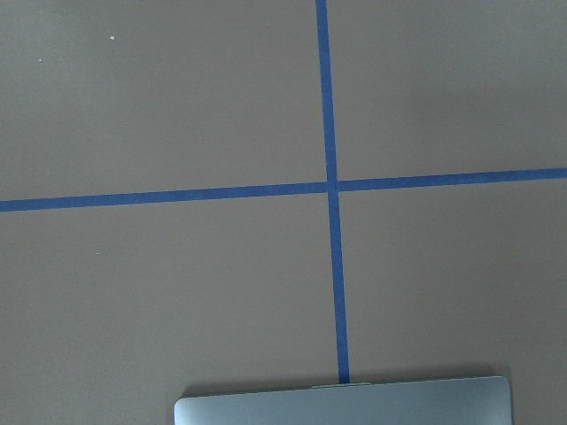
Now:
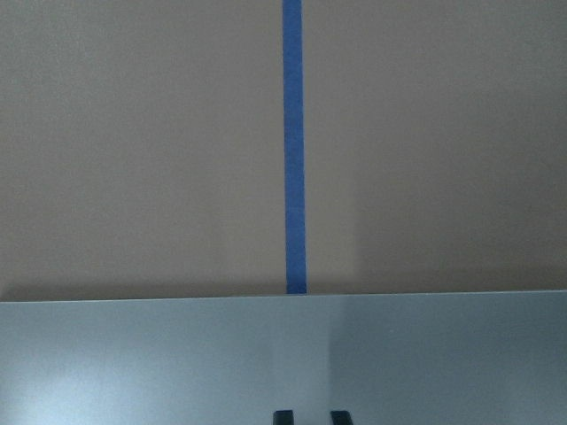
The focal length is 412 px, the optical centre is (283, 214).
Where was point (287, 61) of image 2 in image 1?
[333, 253]
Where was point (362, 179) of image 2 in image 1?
[376, 318]
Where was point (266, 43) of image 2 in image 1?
[320, 244]
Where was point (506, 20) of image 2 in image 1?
[453, 225]
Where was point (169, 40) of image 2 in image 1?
[266, 244]
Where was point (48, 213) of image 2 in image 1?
[205, 344]
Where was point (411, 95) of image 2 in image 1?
[402, 270]
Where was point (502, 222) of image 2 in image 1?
[452, 338]
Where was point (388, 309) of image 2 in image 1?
[393, 389]
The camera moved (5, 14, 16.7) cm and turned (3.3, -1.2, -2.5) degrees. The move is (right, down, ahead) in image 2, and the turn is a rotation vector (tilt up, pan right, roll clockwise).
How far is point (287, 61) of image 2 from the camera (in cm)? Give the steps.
Same point in image 1: (333, 253)
Lens distortion: small
Without the rotation = (333, 253) rotated by (-3.3, 1.2, 2.5) degrees = (340, 280)
Disparity in y = 280 − 61 = 219 px
Pixels from centre = 280 − 214 = 66 px
Depth = (focal length × move down − pixels from centre × move ahead) / disparity = (412 × 14 − 66 × 16.7) / 219 = (5768 − 1102.2) / 219 = 4665.8 / 219 = 21.3 cm
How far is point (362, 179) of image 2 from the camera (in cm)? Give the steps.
Same point in image 1: (376, 318)
Lens distortion: small
Without the rotation = (376, 318) rotated by (-3.3, 1.2, 2.5) degrees = (381, 348)
Disparity in y = 348 − 179 = 169 px
Pixels from centre = 348 − 214 = 134 px
Depth = (focal length × move down − pixels from centre × move ahead) / disparity = (412 × 14 − 134 × 16.7) / 169 = (5768 − 2237.8) / 169 = 3530.2 / 169 = 20.9 cm
